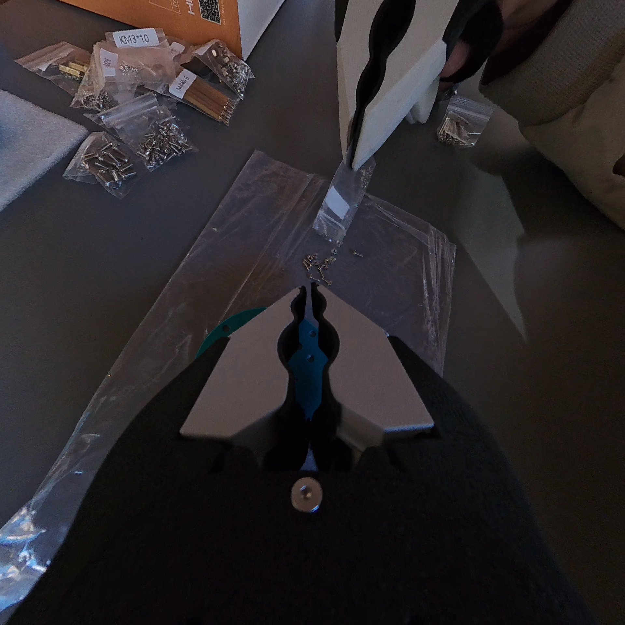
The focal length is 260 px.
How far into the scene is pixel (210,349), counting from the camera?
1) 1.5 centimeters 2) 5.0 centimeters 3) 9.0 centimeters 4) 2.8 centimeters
3)
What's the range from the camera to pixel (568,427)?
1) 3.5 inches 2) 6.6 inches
2)
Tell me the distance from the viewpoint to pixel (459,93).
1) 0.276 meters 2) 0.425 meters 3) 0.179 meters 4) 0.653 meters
1)
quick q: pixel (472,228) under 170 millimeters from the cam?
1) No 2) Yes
1)
